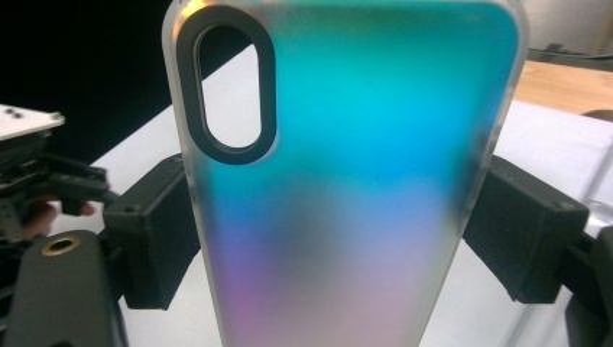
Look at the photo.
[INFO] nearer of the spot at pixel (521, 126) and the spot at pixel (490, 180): The spot at pixel (490, 180)
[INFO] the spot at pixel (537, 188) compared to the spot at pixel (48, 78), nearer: The spot at pixel (537, 188)
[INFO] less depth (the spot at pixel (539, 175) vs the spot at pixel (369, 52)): The spot at pixel (369, 52)
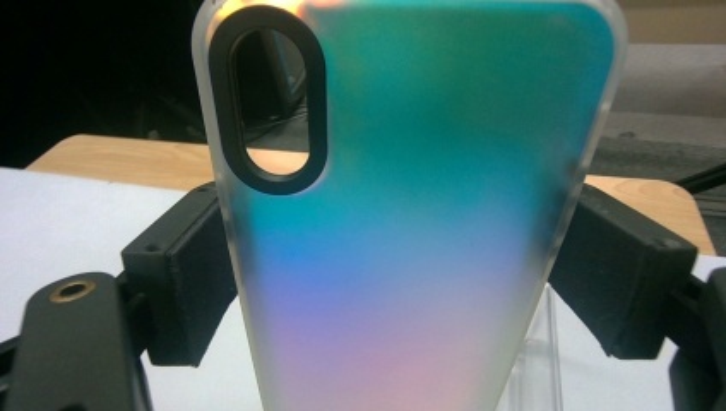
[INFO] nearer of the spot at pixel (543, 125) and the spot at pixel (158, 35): The spot at pixel (543, 125)
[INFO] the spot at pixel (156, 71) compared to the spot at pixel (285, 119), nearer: The spot at pixel (156, 71)
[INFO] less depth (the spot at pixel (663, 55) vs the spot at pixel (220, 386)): The spot at pixel (220, 386)
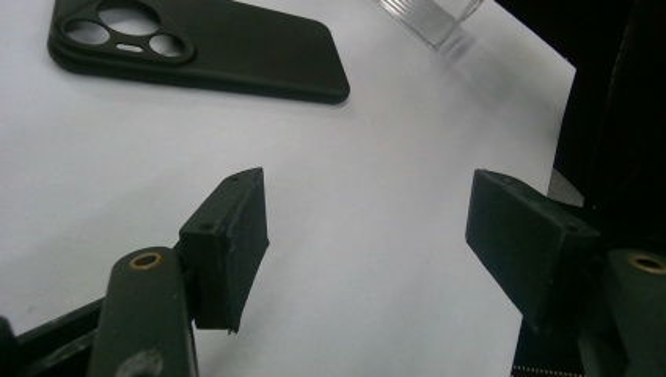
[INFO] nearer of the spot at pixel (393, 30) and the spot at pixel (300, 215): The spot at pixel (300, 215)
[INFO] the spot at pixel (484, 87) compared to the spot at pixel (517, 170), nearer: The spot at pixel (517, 170)
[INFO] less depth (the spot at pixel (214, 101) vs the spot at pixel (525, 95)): The spot at pixel (214, 101)
